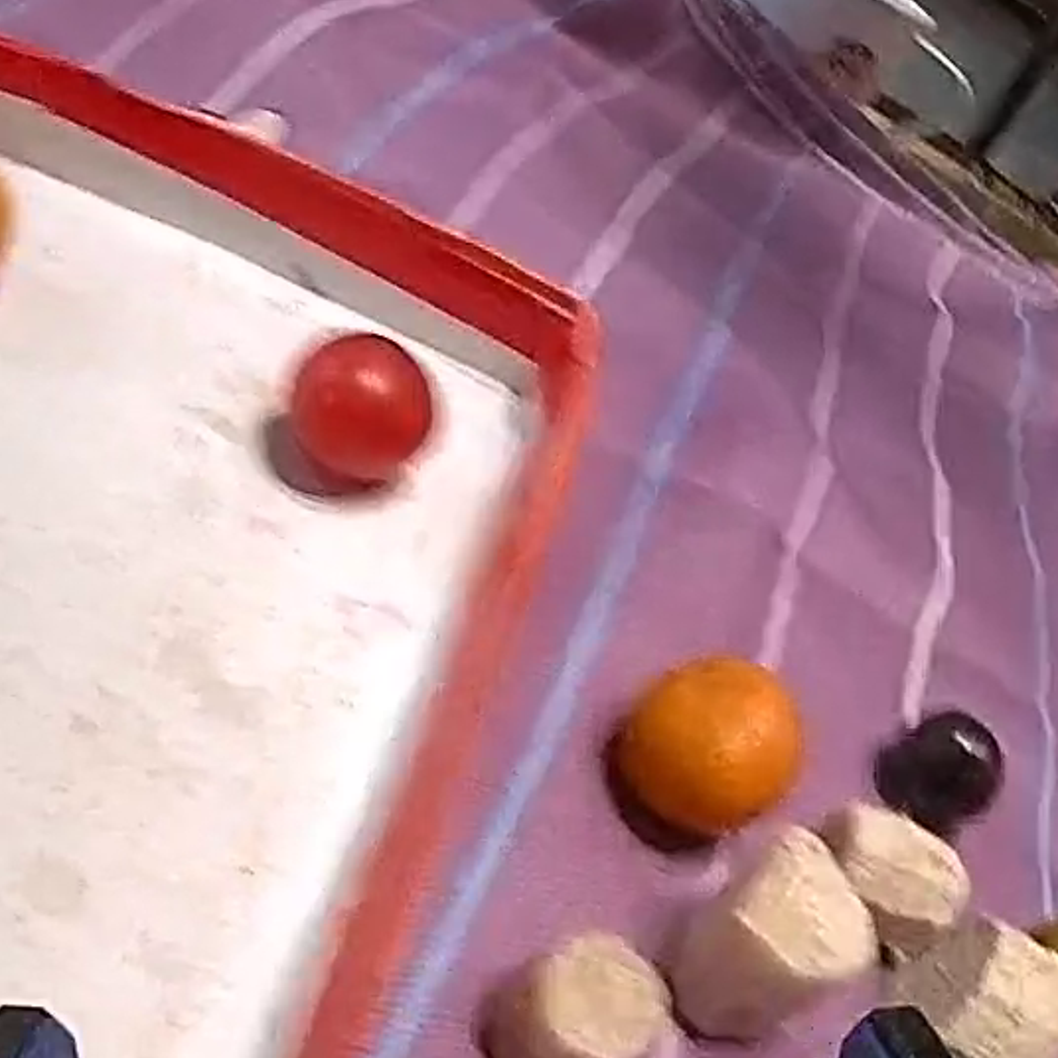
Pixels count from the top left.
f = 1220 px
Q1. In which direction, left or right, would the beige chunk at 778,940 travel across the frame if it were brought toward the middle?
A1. Left

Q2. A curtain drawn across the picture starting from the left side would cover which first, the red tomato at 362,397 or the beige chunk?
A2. The red tomato

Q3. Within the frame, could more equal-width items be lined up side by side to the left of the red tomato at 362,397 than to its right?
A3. No

